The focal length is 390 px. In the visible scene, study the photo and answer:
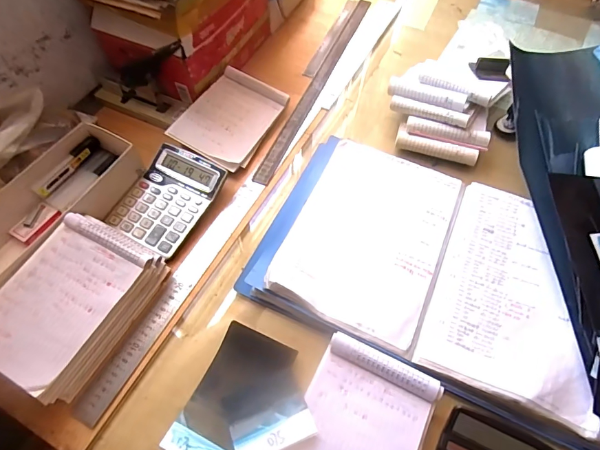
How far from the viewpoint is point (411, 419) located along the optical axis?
1.505ft

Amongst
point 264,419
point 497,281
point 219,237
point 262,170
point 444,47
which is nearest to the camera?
point 264,419

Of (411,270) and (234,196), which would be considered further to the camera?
(234,196)

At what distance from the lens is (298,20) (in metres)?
0.916

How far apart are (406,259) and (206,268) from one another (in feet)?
0.959

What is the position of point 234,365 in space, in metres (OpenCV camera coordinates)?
(-0.083, 0.177, 0.496)

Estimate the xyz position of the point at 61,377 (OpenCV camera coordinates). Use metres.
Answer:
(-0.279, 0.178, 0.460)

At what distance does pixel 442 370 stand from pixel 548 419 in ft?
0.407

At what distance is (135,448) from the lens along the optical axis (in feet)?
1.504

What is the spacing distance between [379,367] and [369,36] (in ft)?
2.322

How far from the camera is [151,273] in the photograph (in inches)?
21.13

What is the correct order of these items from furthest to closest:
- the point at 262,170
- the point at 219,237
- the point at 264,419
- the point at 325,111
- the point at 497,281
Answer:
the point at 325,111 > the point at 262,170 > the point at 219,237 > the point at 497,281 > the point at 264,419

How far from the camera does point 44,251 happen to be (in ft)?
1.707

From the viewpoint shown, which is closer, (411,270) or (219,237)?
(411,270)

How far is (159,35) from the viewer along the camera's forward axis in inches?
25.30

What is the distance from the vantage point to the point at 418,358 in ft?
1.608

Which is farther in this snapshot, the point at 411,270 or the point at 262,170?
the point at 262,170

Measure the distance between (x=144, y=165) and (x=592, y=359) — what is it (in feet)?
2.250

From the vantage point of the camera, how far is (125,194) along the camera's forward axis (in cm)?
63.1

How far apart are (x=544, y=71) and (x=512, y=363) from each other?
1.649 feet

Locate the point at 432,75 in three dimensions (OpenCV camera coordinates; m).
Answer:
(0.243, -0.274, 0.720)

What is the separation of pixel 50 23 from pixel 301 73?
1.495 feet

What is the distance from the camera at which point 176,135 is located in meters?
0.662
